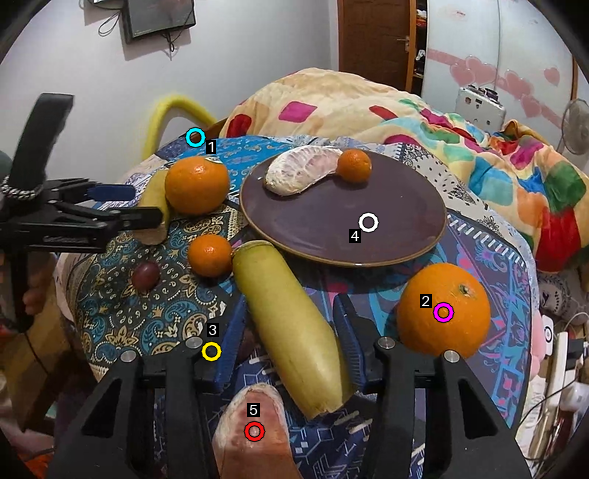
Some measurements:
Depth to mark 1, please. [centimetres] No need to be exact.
62 centimeters
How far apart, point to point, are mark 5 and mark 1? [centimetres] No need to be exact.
74 centimeters
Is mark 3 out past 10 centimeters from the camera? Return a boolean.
False
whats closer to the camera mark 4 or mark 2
Mark 2
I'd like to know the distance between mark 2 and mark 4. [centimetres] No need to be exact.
11 centimeters
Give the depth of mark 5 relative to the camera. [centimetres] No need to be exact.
8 centimeters
